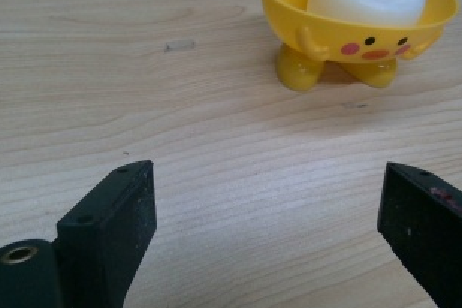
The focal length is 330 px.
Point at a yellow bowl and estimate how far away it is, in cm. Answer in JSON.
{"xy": [320, 39], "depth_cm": 17.8}
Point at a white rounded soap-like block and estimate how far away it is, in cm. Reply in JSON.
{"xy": [370, 3], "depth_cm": 17.6}
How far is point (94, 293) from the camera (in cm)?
6.8
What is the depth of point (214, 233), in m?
0.157
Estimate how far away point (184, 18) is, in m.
0.241
